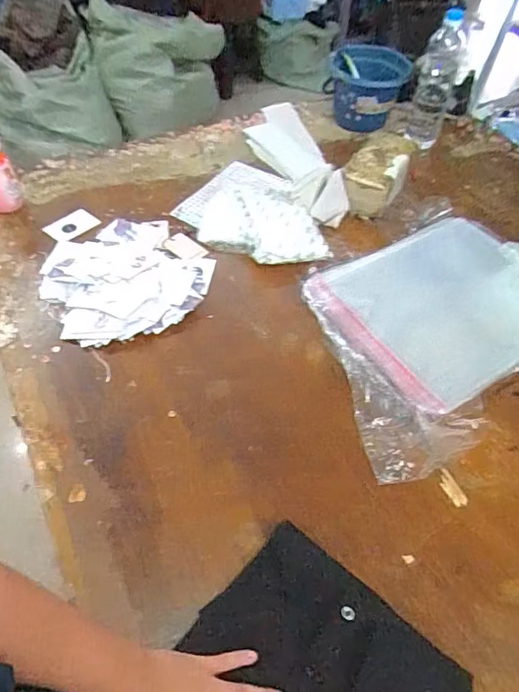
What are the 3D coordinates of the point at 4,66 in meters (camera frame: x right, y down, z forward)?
(-1.054, -1.155, 2.041)

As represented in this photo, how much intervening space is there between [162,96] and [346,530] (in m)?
2.099

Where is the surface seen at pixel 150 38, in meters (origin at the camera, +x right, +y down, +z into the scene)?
(-0.431, -1.218, 1.952)

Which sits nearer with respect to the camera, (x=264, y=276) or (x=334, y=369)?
(x=334, y=369)

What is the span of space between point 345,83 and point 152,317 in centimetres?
73.4

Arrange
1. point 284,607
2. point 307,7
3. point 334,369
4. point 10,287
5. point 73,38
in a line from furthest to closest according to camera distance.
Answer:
point 307,7, point 73,38, point 10,287, point 334,369, point 284,607

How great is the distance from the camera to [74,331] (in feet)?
2.575

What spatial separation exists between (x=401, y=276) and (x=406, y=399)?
23.7 centimetres

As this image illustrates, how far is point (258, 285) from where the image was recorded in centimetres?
87.6

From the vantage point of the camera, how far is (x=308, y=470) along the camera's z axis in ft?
2.160

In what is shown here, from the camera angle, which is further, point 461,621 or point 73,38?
point 73,38

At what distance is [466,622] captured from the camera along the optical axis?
54.4 cm

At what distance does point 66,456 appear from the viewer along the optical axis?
2.171 feet

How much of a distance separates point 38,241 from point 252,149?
52.0 cm

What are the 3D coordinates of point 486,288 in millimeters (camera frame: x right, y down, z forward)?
(382, -97, 811)

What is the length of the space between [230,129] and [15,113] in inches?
55.80

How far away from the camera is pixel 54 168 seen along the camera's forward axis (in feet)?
3.421

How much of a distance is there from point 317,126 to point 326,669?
43.29 inches

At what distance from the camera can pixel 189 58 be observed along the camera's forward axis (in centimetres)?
216.9

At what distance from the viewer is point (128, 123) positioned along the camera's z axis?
2279mm

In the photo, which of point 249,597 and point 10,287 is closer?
point 249,597

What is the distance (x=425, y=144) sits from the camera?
112.4cm

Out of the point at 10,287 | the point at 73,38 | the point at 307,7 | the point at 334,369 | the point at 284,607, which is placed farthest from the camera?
the point at 307,7
